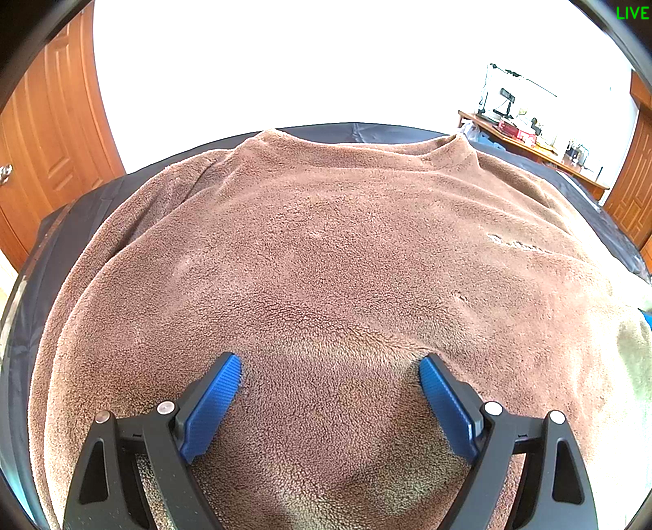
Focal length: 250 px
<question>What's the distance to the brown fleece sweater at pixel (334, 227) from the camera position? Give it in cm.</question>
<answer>17.4 centimeters</answer>
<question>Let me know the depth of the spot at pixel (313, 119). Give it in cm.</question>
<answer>113.6 centimeters</answer>
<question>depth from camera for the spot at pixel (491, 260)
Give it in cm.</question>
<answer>15.6 centimeters</answer>
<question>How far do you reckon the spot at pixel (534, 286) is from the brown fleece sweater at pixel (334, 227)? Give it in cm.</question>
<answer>15.5 centimeters</answer>
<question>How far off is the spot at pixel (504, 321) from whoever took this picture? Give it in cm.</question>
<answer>12.7 centimeters</answer>
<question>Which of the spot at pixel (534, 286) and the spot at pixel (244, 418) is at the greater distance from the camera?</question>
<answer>The spot at pixel (534, 286)</answer>
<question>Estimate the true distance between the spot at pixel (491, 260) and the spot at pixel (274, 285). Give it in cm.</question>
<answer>15.1 centimeters</answer>
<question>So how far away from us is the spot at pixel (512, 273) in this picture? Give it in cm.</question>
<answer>14.8 centimeters</answer>
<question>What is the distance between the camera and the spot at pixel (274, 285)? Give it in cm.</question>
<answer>14.5 centimeters</answer>
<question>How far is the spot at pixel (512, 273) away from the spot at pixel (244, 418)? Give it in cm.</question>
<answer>19.1 centimeters</answer>
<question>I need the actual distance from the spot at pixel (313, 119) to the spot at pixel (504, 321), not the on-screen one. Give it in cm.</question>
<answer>135.9 centimeters</answer>
